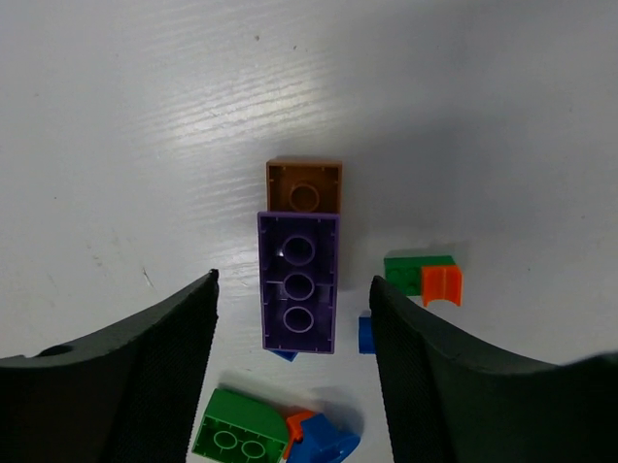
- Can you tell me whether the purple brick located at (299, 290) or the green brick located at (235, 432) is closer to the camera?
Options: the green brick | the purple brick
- the purple brick
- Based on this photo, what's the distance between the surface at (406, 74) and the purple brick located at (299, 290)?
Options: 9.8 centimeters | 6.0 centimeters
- 9.8 centimeters
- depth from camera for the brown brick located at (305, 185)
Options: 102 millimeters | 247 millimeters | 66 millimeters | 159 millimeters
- 159 millimeters
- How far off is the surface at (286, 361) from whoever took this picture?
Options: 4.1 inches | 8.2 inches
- 8.2 inches
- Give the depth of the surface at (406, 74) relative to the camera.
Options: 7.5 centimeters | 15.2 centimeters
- 15.2 centimeters
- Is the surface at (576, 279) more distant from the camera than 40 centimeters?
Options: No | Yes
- No
